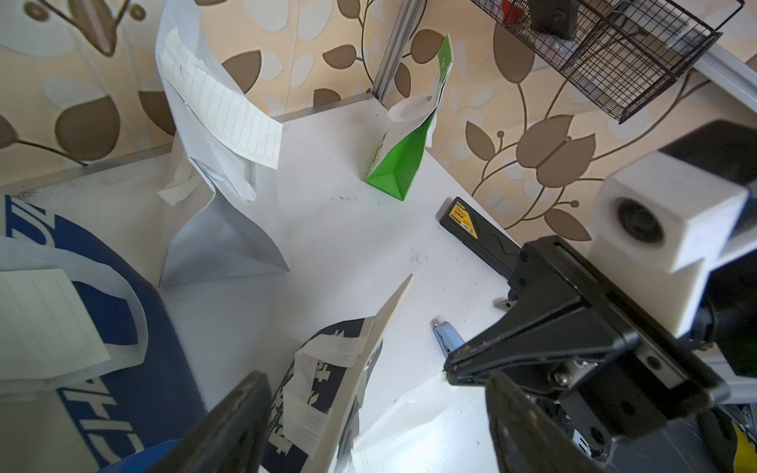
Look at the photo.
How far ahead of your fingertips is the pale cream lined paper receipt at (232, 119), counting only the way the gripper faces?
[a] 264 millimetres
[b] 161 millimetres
[a]

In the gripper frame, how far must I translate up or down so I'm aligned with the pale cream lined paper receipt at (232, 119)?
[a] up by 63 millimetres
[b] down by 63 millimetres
[a]

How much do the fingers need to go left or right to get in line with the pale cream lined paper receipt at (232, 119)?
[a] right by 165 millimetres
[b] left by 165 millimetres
[b]

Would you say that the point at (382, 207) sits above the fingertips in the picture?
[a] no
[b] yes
[b]

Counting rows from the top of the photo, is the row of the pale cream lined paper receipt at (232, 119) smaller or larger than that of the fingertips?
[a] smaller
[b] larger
[a]

